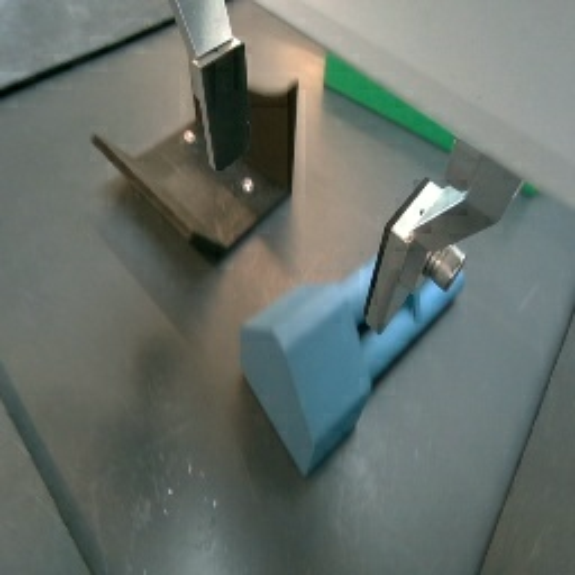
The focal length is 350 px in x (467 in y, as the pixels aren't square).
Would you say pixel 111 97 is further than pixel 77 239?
Yes

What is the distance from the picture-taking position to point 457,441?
0.200 m

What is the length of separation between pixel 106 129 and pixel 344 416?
0.310 meters

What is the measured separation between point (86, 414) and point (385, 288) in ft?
0.580

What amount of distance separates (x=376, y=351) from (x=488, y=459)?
0.252ft

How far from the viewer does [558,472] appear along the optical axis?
17.2 centimetres

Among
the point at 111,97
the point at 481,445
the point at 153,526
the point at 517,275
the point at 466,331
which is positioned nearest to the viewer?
the point at 153,526

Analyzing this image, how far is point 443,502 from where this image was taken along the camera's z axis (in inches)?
7.26

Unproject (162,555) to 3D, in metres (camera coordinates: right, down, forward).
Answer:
(-0.057, 0.098, 0.168)

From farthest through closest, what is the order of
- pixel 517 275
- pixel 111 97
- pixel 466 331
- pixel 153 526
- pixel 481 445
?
pixel 111 97 → pixel 517 275 → pixel 466 331 → pixel 481 445 → pixel 153 526

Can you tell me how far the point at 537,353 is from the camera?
231 mm

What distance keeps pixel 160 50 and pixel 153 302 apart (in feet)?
0.973

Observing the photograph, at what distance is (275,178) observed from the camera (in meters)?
0.299

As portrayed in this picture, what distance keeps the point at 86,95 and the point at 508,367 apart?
0.428m

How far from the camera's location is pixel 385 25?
0.224 ft

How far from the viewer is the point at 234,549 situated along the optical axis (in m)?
0.171

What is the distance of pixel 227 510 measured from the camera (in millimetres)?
179

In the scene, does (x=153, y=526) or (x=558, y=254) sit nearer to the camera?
(x=153, y=526)

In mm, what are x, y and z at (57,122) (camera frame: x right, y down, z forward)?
(-222, -123, 344)

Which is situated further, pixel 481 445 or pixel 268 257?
pixel 268 257

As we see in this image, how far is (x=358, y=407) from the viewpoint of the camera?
18.0cm

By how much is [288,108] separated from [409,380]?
16.4cm

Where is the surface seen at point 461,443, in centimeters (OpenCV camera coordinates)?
(10.4, 6.7, 20.0)
